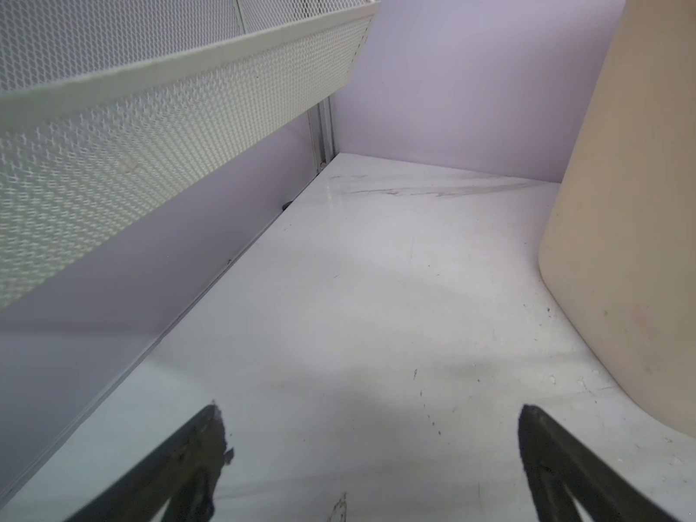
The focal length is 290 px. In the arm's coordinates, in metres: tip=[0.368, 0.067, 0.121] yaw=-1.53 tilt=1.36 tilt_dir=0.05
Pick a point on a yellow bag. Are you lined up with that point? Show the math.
Yellow bag: pixel (665, 226)
Spot straight below the gripper: (379, 517)
Gap right in the picture ≈ 0.154 m
Gap up in the picture ≈ 0.085 m
Picture right, in the arm's axes = (cos(yaw), sin(yaw)) = (cos(-1.53), sin(-1.53)) = (0.041, -0.999)
Picture up, in the arm's axes = (-sin(yaw), cos(yaw)) = (0.999, 0.041)
Move = gap right × picture right + gap up × picture up = 0.154 × (0.041, -0.999) + 0.085 × (0.999, 0.041) = (0.091, -0.150) m
Goal = tip + move = (0.368, 0.067) + (0.091, -0.150) = (0.459, -0.083) m
Distance to move = √(0.091² + (-0.150)²) = 0.175 m
Lined up (within 0.02 m)? 0.175 ≥ 0.02, so no
